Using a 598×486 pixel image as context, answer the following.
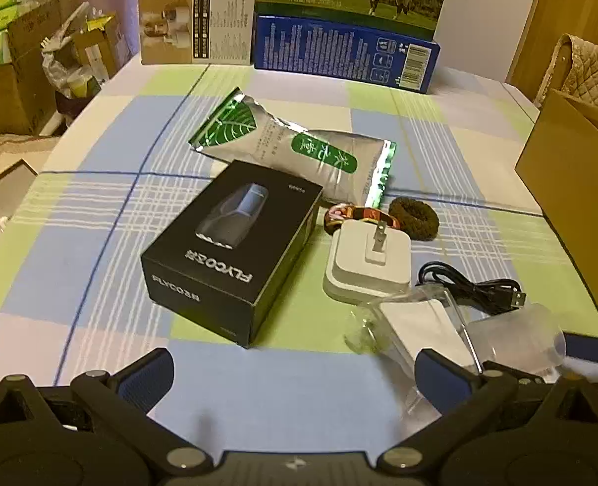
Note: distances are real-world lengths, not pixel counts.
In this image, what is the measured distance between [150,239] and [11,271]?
0.129 meters

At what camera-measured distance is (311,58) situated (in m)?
0.510

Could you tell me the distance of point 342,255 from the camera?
25.4 cm

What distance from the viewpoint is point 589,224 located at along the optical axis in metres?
0.294

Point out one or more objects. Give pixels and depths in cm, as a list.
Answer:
- silver-green foil pouch (291,151): 32.6 cm

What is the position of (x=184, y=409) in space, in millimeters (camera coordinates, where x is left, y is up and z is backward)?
(67, -96, -192)

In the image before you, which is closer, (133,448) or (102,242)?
(133,448)

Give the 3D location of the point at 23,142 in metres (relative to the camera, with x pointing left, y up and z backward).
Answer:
(0.776, 0.296, -0.803)

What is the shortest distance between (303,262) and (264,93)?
11.47 inches

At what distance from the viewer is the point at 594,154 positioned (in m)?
0.280

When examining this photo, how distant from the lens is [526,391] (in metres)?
0.078

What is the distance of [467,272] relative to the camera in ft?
0.965

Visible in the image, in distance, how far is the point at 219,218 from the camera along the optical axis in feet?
0.793

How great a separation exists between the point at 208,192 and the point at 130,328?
0.111m

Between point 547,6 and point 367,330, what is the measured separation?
31.64 inches

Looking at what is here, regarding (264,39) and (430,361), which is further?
(264,39)

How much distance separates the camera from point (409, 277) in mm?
247

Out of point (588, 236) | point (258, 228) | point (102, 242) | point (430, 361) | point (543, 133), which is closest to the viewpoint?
point (430, 361)
